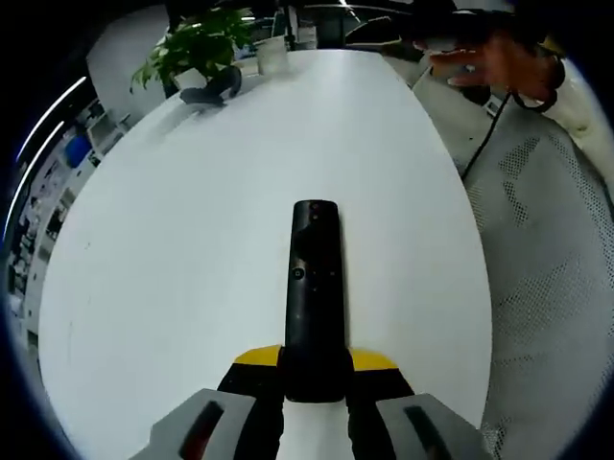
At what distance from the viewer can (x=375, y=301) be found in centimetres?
14.3

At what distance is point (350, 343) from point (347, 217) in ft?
0.350

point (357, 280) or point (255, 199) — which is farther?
point (255, 199)

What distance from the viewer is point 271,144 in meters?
0.244

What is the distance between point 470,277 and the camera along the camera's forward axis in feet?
0.471

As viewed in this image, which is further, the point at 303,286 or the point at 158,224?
the point at 158,224

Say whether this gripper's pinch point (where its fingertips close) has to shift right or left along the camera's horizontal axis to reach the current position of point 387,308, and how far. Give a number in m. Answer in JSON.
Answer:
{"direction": "right", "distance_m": 0.055}

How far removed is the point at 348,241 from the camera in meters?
0.168

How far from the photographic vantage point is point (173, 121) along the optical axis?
37.0 centimetres

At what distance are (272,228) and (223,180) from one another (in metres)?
0.102

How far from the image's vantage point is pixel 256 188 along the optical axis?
204mm

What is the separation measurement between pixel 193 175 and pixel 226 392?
0.264 meters

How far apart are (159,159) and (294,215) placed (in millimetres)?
331

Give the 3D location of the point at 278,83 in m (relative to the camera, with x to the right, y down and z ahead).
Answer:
(-0.098, -0.417, 0.396)

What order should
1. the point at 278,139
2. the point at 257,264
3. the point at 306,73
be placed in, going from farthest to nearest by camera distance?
the point at 306,73
the point at 278,139
the point at 257,264

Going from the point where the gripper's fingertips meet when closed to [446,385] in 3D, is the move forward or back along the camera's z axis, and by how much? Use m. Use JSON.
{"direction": "back", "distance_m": 0.021}

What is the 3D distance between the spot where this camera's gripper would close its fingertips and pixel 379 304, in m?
0.052

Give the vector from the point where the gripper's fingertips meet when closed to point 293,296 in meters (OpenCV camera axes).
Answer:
(-0.012, -0.018, 0.000)

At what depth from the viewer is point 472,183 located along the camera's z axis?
19.3 cm

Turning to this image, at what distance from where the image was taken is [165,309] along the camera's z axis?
0.144 m

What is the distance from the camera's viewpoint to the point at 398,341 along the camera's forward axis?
0.127 metres

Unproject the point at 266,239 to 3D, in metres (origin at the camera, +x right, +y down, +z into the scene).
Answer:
(-0.044, -0.005, 0.173)

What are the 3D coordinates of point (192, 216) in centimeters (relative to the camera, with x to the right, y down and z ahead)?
(-13.7, -3.2, 19.3)

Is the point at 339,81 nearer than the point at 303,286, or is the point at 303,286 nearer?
the point at 303,286

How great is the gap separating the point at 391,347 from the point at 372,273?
0.194 ft

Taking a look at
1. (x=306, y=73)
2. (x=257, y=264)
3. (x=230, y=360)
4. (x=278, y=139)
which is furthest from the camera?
(x=306, y=73)

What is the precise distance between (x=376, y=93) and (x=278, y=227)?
385 mm
